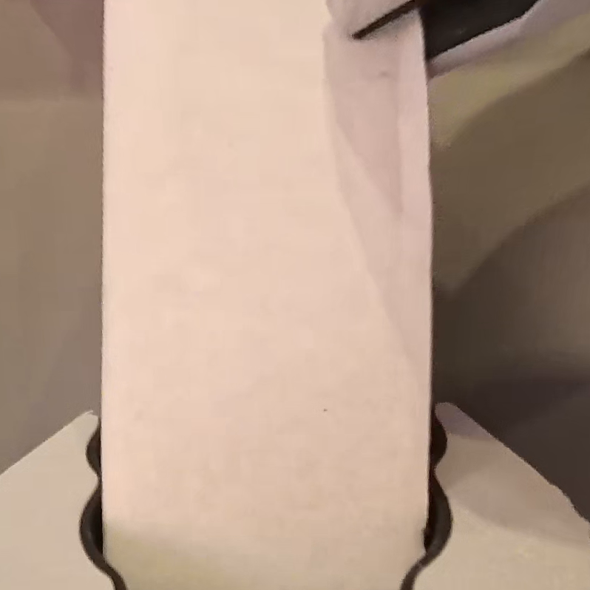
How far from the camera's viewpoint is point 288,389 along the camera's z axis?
0.300 feet

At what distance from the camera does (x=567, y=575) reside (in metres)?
0.077

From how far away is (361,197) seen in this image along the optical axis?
99mm

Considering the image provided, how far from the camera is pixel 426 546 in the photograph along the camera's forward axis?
0.090 meters

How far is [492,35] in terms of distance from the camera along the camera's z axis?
0.100 metres
